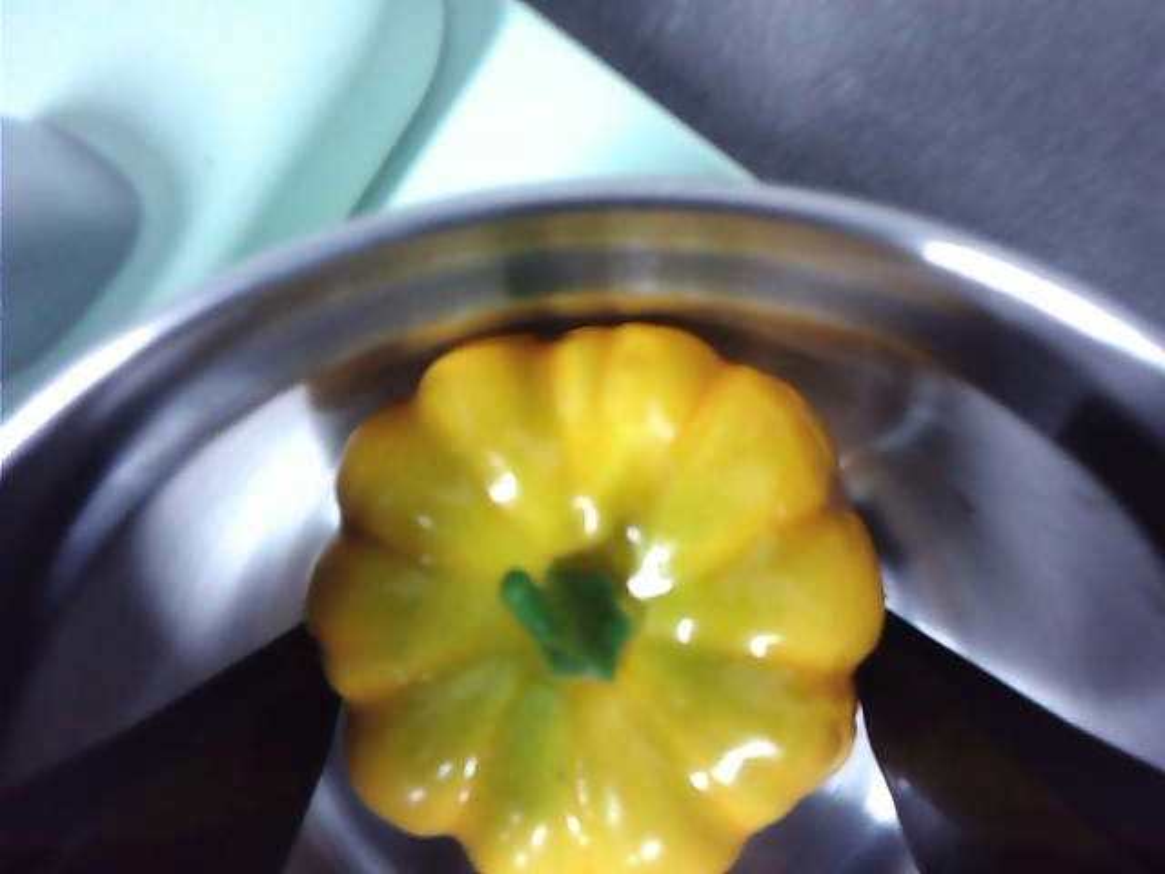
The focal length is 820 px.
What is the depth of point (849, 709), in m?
0.094
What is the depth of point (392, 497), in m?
0.094
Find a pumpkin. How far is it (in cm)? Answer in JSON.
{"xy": [592, 603], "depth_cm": 8.7}
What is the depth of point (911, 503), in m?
0.132
